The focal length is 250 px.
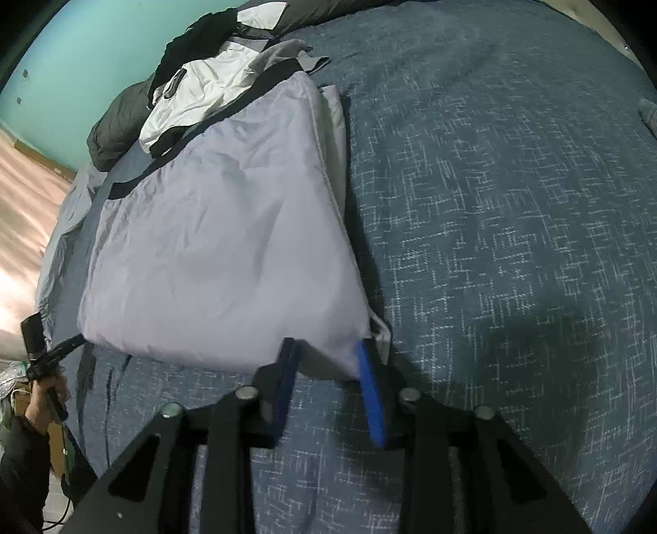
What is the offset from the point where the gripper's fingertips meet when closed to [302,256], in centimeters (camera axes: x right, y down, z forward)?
(-1.5, -5.1, 1.0)

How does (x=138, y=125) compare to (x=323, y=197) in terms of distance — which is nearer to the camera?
(x=323, y=197)

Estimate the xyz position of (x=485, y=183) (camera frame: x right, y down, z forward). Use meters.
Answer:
(0.108, -0.068, 0.139)

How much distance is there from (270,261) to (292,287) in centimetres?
2.4

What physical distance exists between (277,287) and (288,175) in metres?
0.076

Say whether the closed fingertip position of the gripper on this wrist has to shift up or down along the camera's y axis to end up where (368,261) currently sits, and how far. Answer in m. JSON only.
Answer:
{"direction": "up", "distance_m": 0.050}

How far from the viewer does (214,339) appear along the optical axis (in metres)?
0.151

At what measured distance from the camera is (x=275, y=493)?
0.120 metres

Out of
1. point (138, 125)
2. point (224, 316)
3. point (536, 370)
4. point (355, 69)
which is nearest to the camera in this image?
point (536, 370)

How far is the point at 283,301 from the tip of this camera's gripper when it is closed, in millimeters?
37

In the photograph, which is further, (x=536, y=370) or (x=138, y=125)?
(x=138, y=125)

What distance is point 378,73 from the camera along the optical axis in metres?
0.230

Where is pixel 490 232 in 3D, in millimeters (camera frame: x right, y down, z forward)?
(98, -31, 129)

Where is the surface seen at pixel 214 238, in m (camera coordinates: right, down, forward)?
(-0.083, -0.033, 0.173)

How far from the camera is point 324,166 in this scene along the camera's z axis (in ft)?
0.489

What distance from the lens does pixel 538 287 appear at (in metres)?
0.104

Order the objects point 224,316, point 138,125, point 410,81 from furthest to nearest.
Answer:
point 138,125 > point 410,81 > point 224,316

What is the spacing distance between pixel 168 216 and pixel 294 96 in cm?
17.6

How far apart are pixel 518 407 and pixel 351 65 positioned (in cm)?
41.0

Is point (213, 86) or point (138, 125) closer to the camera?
point (213, 86)

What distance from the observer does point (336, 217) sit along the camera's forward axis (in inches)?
5.41

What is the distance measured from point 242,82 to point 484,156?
433mm

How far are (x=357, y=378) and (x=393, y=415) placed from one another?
52 millimetres

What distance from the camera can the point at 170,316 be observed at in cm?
17.1

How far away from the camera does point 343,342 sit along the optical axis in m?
0.124

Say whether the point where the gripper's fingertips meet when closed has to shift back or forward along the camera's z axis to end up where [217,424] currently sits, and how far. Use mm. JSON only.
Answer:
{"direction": "back", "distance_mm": 64}

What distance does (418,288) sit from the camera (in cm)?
13.6
